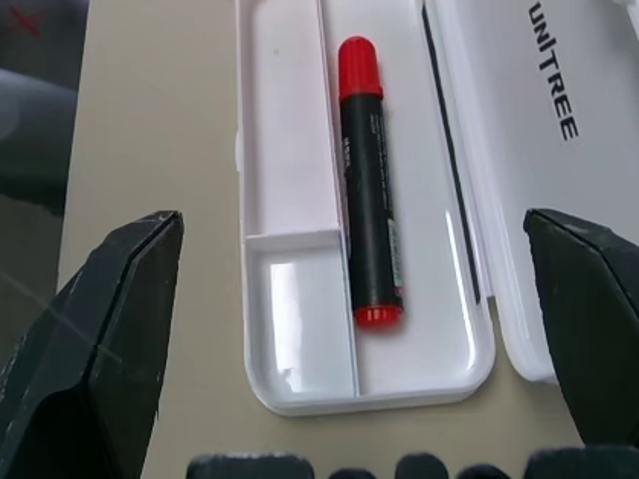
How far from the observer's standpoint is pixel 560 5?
192 mm

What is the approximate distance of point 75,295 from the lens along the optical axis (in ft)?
0.291

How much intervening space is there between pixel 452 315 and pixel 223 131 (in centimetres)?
12.4

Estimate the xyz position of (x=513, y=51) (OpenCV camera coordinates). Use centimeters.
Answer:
(7.1, -6.9, 21.7)

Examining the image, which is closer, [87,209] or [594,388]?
[594,388]

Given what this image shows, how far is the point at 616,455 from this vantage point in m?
0.065

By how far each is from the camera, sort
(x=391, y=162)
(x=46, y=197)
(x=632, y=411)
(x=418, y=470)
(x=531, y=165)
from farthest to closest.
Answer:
(x=46, y=197) > (x=391, y=162) > (x=531, y=165) > (x=632, y=411) > (x=418, y=470)

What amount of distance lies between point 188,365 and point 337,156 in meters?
0.100

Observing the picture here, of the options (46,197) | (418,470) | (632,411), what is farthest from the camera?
(46,197)

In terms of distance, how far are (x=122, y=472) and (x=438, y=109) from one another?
0.203 metres

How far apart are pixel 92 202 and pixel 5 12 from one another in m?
1.331

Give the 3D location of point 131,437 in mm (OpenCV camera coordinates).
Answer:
(-28, 30, 92)

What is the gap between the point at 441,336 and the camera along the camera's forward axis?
0.219m

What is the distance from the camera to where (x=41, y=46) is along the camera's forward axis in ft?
4.196

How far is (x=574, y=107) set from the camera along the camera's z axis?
18.6 centimetres

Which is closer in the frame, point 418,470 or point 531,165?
point 418,470

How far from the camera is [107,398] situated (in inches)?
3.23

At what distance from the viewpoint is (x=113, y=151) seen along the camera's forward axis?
0.853 ft

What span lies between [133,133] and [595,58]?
18.7 centimetres

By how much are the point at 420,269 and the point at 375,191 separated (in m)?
0.034

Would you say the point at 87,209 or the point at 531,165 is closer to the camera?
the point at 531,165

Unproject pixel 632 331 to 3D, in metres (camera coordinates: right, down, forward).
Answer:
(0.044, 0.013, 0.086)

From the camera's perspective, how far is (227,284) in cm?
23.7
